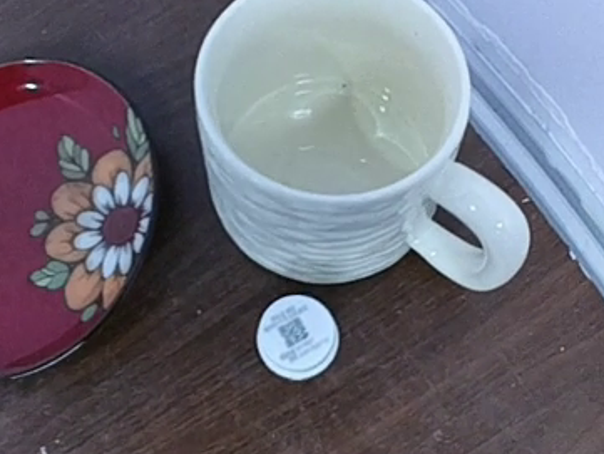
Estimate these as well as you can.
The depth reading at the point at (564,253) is 9.7 in.
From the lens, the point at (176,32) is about 11.2 in away.
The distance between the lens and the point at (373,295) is 9.5 in.
